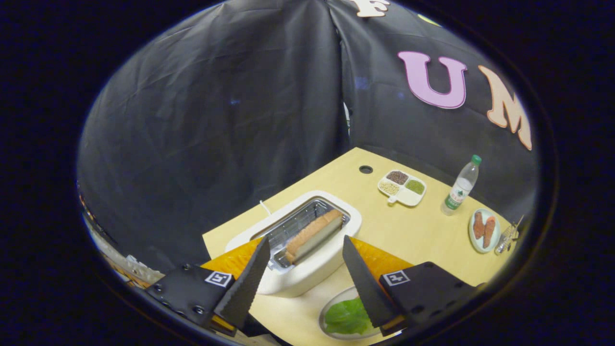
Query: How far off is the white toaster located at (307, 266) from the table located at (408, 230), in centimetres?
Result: I get 32 centimetres.
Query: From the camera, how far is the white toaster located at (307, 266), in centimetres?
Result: Approximately 16 centimetres.
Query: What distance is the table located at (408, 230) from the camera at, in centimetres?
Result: About 34 centimetres.
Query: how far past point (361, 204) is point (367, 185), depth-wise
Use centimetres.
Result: 7 centimetres.
